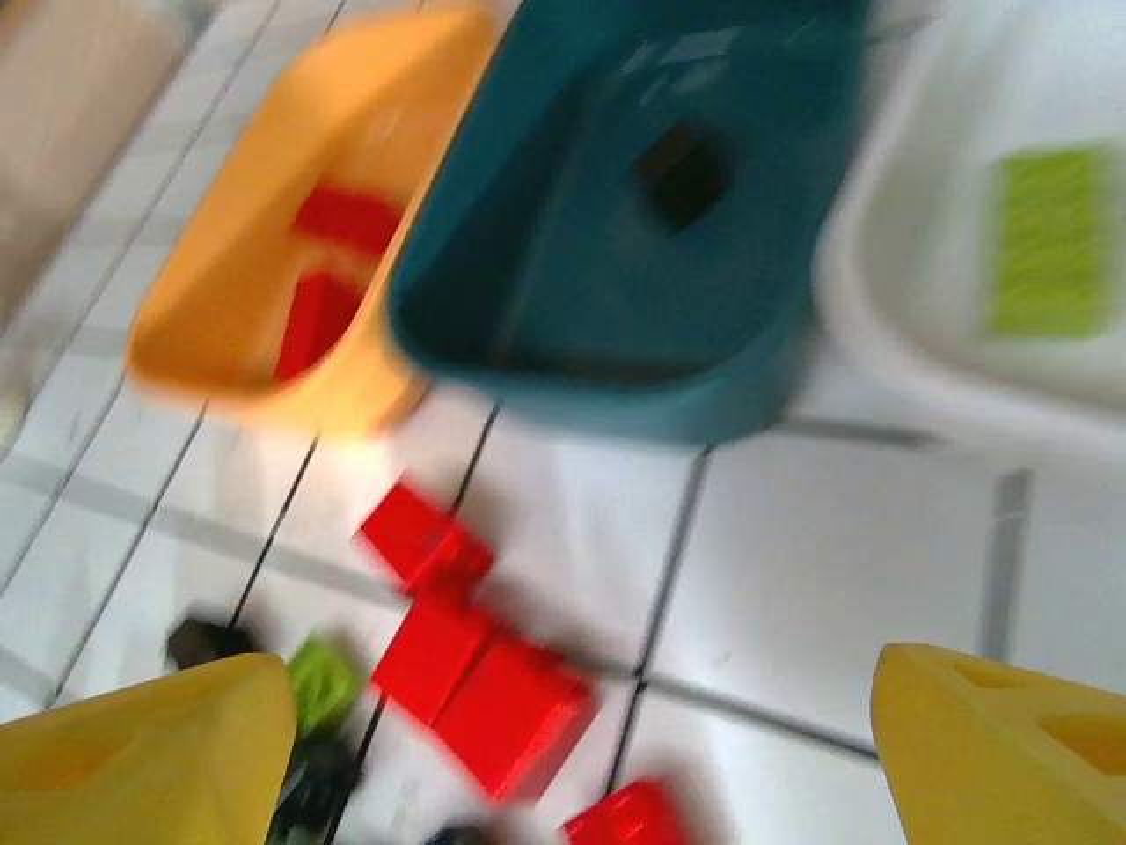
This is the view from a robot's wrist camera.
If pixels are streamed from the bottom row upward, does the red plastic brick at 358,220 arrive before the red lego at 431,553?
no
If a grayscale depth render shows close things white and distant things black, which would be blacker, the red lego at 431,553 or the red plastic brick at 358,220?
the red plastic brick
